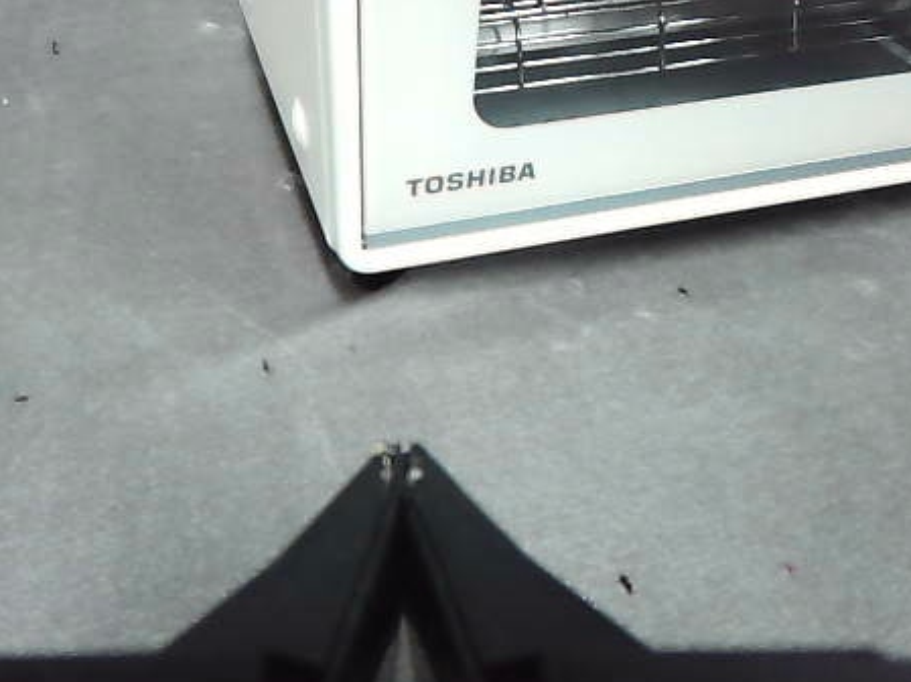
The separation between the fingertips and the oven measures 0.226 meters.
